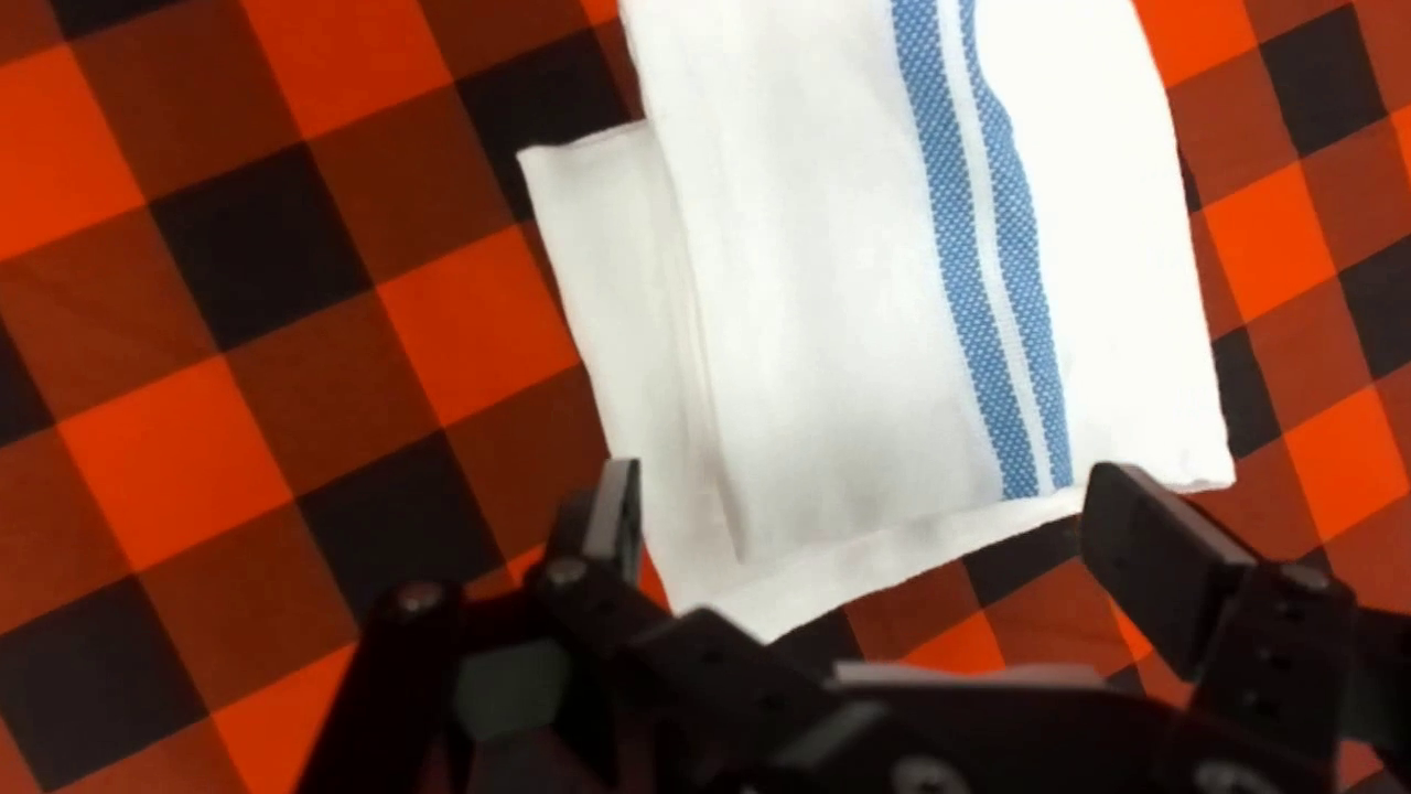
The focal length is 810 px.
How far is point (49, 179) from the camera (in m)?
0.194
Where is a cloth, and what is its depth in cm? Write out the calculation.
Position in the image: (816, 431)
Endpoints: (582, 356), (1180, 172)
Size in the image = sqrt((1180 - 582)^2 + (356 - 172)^2) = 626 px
Real size: about 16.4 cm
Depth = focal length * real size / size in the image = 810 * 16.4 / 626 = 21.2 cm
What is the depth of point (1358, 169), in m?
0.271
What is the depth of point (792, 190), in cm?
18.8
